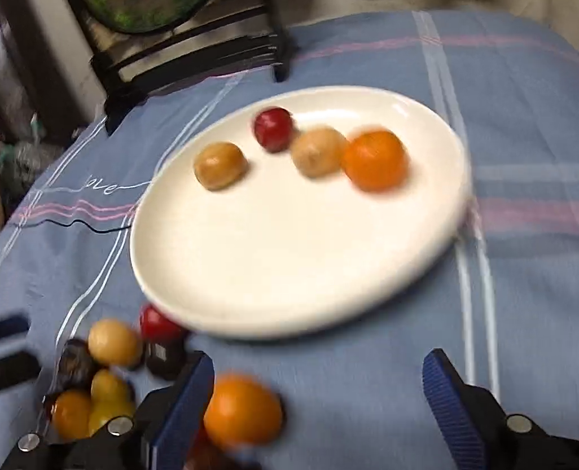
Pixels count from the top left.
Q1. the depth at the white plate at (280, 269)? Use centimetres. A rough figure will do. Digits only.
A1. 23

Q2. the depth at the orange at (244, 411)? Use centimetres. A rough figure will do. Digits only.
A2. 14

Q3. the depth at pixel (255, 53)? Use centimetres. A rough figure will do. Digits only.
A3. 51

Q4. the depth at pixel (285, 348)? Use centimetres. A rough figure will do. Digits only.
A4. 19

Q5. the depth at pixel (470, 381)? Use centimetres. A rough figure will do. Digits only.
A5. 14

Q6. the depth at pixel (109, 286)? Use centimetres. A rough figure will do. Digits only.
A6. 28

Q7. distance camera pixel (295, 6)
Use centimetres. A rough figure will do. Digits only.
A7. 97

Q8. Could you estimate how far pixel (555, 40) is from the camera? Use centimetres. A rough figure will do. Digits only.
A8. 35

